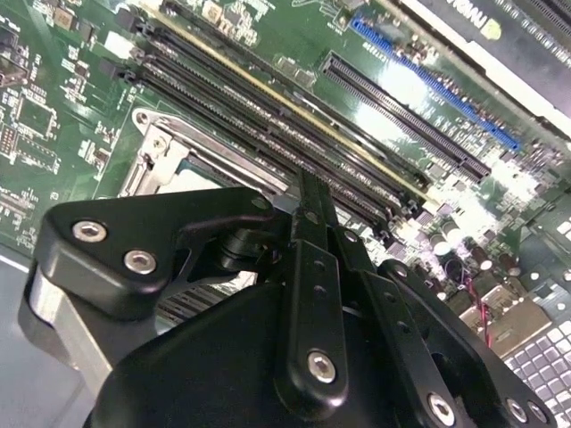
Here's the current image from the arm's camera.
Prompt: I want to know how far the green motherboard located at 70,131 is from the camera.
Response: Approx. 175 millimetres

